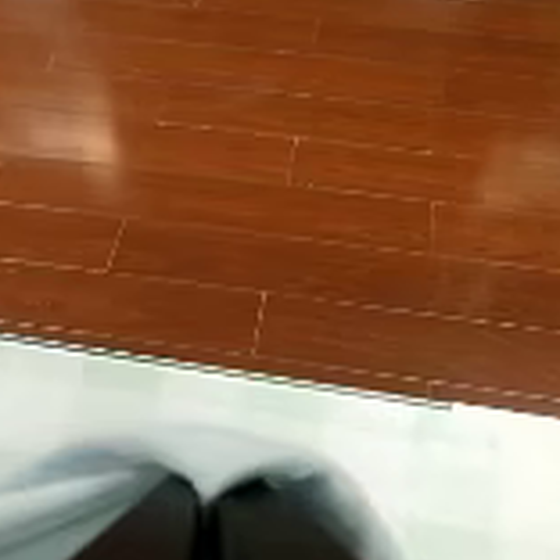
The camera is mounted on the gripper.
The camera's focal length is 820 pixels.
distance camera the surface at 407,518
I need it in centimetres. -> 33.7 cm
Please compare the surface at 141,533 and the surface at 367,475 and say which is nearer to the camera. -> the surface at 141,533
Find the depth of the surface at 450,543. I need it in centimetres. -> 33.2 cm
